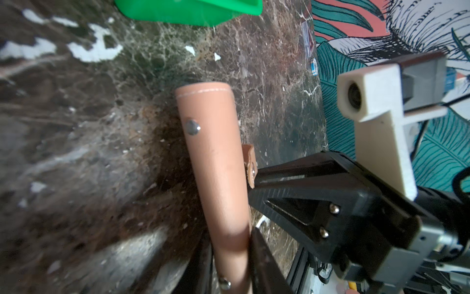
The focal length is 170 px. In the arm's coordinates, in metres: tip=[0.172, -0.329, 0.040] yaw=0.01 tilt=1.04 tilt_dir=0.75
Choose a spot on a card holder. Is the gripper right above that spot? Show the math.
Card holder: pixel (213, 157)
Going straight down, the gripper lands at: (228, 237)
Offset right in the image ≈ -0.025 m
Offset up in the image ≈ 0.040 m
Image right, in the arm's axes = (cos(yaw), sin(yaw)) = (cos(0.01), sin(0.01)) = (1.000, 0.010)
Image up, in the arm's axes = (-sin(yaw), cos(yaw)) = (-0.010, 1.000)
Move = offset right × image right + offset up × image up = -0.025 × (1.000, 0.010) + 0.040 × (-0.010, 1.000) = (-0.025, 0.040) m
Target = tip + move = (0.172, -0.329) + (-0.025, 0.040) = (0.147, -0.289) m
Length of the move = √((-0.025)² + 0.040²) = 0.047 m
Lined up (within 0.02 m)? 0.047 ≥ 0.02, so no
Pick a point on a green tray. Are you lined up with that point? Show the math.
Green tray: pixel (191, 10)
Going straight down, the gripper lands at: (228, 237)
Offset right in the image ≈ -0.031 m
Offset up in the image ≈ 0.115 m
Image right, in the arm's axes = (cos(yaw), sin(yaw)) = (cos(0.01), sin(0.01)) = (1.000, 0.010)
Image up, in the arm's axes = (-sin(yaw), cos(yaw)) = (-0.010, 1.000)
Move = offset right × image right + offset up × image up = -0.031 × (1.000, 0.010) + 0.115 × (-0.010, 1.000) = (-0.032, 0.115) m
Target = tip + move = (0.172, -0.329) + (-0.032, 0.115) = (0.140, -0.214) m
Length of the move = √((-0.032)² + 0.115²) = 0.119 m
Lined up (within 0.02 m)? 0.119 ≥ 0.02, so no
